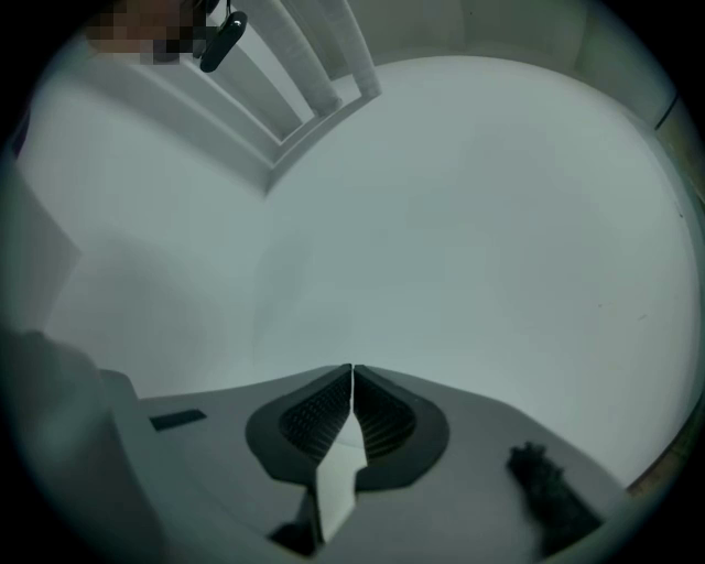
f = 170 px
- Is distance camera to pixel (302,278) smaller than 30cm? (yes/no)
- No
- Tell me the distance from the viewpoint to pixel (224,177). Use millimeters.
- It's about 439mm away.
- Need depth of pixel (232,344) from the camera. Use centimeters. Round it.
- Roughly 45cm from the viewpoint.
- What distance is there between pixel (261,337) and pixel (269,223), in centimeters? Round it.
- Around 41cm, point to point.
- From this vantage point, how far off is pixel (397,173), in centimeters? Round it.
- 40cm or so.
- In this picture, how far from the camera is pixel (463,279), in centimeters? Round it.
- Roughly 30cm from the viewpoint.
